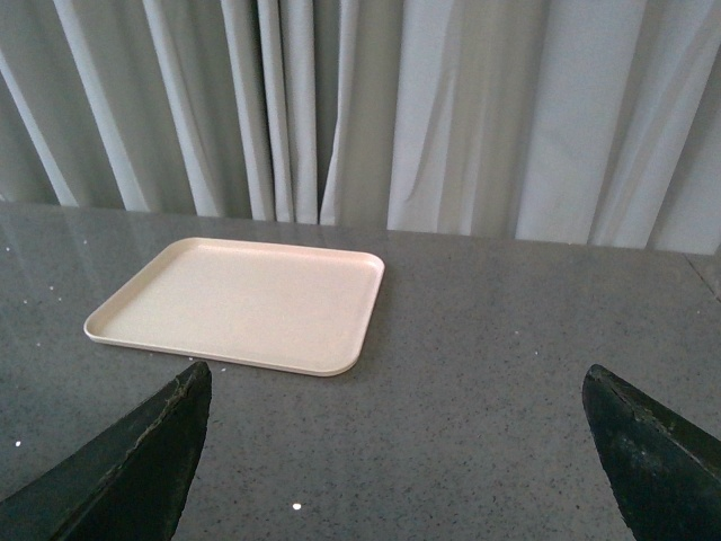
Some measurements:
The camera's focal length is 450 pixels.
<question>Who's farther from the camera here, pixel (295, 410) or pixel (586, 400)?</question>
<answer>pixel (295, 410)</answer>
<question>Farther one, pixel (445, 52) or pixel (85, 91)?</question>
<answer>pixel (85, 91)</answer>
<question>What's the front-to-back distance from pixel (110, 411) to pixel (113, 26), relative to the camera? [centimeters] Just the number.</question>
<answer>22.2</answer>
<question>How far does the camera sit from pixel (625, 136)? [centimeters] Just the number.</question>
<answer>54.7</answer>
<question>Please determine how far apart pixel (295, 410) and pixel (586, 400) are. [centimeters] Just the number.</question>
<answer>33.0</answer>
